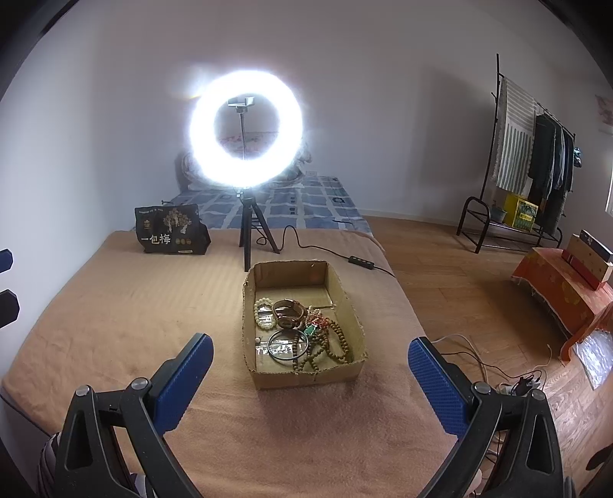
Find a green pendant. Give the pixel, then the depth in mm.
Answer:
[309,328], 405 mm

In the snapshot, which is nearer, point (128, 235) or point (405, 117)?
point (128, 235)

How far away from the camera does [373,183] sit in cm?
177.3

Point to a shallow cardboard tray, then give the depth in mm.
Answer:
(341, 293), 434 mm

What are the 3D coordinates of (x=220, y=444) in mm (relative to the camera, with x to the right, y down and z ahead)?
(-116, 237, 231)

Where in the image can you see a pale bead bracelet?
(261, 312)

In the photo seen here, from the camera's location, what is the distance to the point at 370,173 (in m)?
1.730

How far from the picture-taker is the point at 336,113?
57.44 inches

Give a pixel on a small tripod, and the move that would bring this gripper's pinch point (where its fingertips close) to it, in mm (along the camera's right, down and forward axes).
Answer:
[247, 238], offset (-152, -106, 442)

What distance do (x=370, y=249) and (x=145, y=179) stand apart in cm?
103.8

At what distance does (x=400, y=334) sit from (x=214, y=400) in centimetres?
35.2

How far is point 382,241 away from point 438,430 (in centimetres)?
138.5

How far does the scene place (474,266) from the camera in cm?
132.2

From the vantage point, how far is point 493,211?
1.454m

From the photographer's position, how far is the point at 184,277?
20.93 inches

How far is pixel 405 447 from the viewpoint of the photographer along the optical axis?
0.234 m

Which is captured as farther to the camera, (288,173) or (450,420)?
(288,173)

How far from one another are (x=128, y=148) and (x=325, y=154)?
4.440 feet

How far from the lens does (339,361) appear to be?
1.171 feet

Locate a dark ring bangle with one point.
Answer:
(284, 347)

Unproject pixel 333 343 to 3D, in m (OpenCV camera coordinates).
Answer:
(0.044, 0.133, 0.391)

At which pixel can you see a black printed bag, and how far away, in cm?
(171, 230), 59.0 cm
